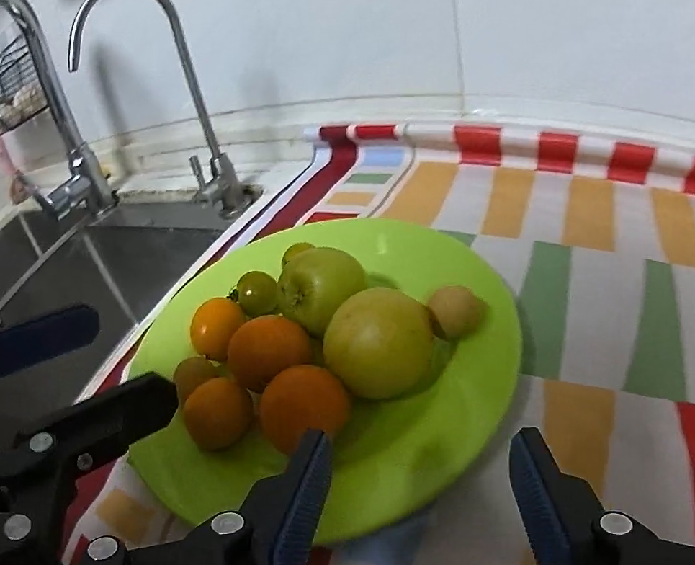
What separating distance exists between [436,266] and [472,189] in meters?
0.124

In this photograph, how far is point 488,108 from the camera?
0.365m

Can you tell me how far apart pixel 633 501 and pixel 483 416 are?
0.077 metres

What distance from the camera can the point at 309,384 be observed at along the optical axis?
0.179 metres

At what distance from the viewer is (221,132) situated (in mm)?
503

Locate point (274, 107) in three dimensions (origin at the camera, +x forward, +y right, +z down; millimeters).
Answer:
(466, -87, -195)

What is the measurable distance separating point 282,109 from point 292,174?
0.082 meters

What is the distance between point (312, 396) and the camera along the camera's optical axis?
0.177 m

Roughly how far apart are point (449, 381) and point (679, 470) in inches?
4.61

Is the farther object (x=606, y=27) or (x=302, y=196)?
(x=302, y=196)

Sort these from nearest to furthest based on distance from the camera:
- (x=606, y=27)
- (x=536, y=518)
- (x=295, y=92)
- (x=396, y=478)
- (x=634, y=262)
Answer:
(x=536, y=518)
(x=396, y=478)
(x=634, y=262)
(x=606, y=27)
(x=295, y=92)

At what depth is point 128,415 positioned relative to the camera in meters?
0.114

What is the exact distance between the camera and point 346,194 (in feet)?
1.273

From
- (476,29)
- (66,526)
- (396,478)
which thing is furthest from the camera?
(476,29)

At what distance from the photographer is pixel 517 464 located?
0.100 m

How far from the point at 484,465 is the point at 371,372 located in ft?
0.209

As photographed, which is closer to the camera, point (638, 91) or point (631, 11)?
point (631, 11)

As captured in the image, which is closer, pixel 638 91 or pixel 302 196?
pixel 638 91

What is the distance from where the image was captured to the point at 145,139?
579 millimetres

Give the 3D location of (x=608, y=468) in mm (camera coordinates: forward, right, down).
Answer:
(154, 110, 79)

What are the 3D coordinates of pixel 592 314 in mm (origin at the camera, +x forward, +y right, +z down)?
(222, 137, 17)

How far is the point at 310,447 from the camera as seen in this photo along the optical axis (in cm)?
10.7

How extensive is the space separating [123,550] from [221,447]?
5.27 inches
